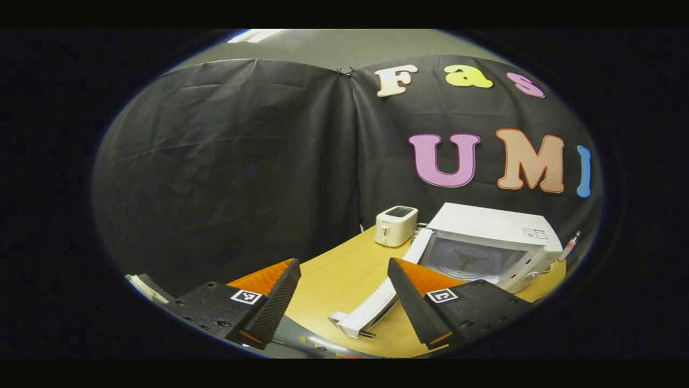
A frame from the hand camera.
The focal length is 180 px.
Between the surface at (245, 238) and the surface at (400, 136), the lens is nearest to the surface at (245, 238).
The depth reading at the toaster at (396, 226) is 633 mm.
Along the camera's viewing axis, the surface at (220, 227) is 536 mm out.
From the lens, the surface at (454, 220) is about 394 mm away.
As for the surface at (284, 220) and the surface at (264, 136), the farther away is the surface at (284, 220).
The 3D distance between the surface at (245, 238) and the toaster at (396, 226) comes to 617 mm.
